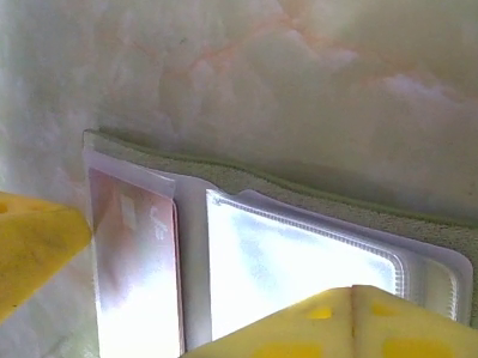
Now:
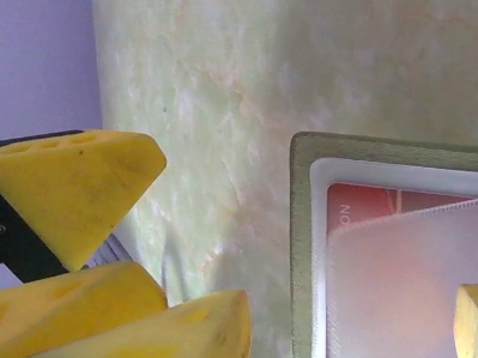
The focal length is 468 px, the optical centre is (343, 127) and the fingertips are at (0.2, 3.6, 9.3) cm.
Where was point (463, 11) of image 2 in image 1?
[140, 38]
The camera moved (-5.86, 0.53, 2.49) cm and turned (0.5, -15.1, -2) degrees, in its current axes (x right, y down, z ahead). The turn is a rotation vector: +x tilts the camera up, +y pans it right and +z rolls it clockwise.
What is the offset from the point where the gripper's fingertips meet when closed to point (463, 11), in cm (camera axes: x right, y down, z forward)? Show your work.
In image 1: (140, 38)
Lens distortion: small
Corrected for the turn = (140, 38) rotated by (-0.5, 15.1, 2) degrees = (277, 44)
Shift in x = 277 - 463 = -186 px
Pixels from centre = 277 - 343 = -66 px
Depth = (focal length · move right - pixels from centre · move ahead) / shift = (468 · (-5.86) - (-66) · 2.49) / (-186) = (-2742.48 - (-164.34)) / (-186) = -2578.14 / (-186) = 13.9 cm
Right of the camera = (x - centre x) · depth / focal length = (463 - 343) · 13.9 / 468 = 3.6 cm
Down from the camera = (y - centre y) · depth / focal length = (11 - 127) · 13.9 / 468 = -3.4 cm
Offset = (right, down, depth) - fingertips = (3.6, -3.4, 13.9) - (0.2, 3.6, 9.3) = (3.4, -7.0, 4.6) cm
Between the fingers? no
